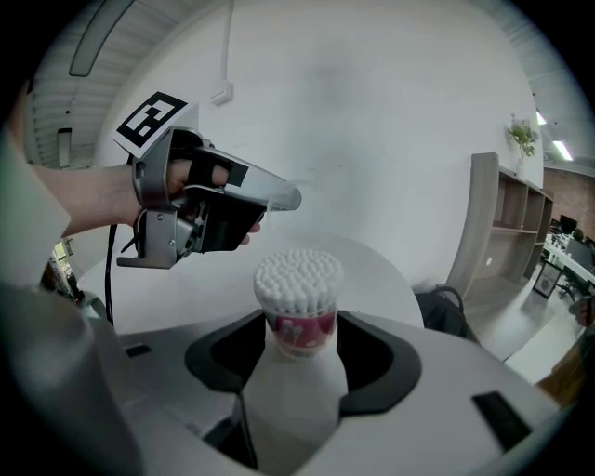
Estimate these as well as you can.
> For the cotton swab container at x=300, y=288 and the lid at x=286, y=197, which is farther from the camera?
The lid
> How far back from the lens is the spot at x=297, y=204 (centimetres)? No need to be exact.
~15 centimetres
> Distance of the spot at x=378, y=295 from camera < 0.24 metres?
Yep
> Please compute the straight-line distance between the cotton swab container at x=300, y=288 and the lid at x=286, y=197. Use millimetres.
~90 millimetres
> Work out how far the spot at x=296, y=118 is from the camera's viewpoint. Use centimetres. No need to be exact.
~40 centimetres
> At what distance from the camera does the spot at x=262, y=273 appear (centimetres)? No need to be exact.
~8 centimetres
